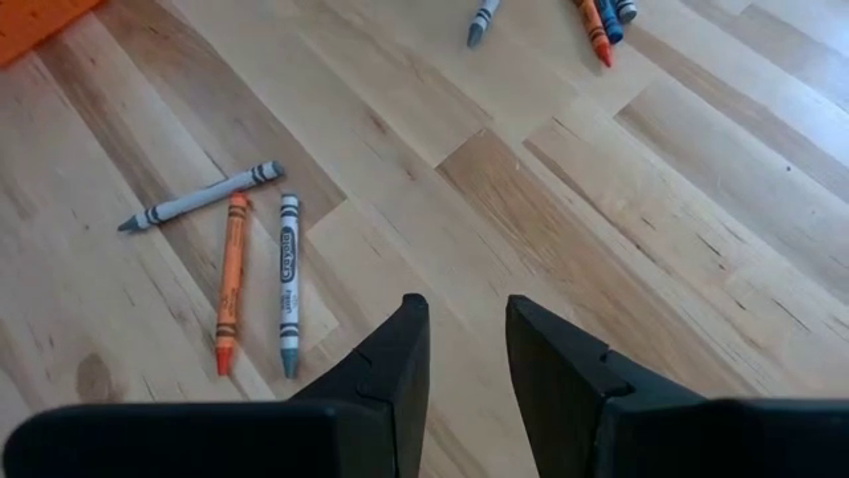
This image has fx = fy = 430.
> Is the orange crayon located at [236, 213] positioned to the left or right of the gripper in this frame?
left
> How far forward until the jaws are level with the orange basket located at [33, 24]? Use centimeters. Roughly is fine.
20 cm
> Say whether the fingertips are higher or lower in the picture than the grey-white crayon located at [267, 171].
lower
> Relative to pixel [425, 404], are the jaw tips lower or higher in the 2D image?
higher
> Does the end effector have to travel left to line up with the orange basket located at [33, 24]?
yes
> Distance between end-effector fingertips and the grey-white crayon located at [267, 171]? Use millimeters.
165 mm
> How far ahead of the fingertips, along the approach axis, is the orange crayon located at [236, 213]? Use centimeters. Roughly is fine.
12 cm
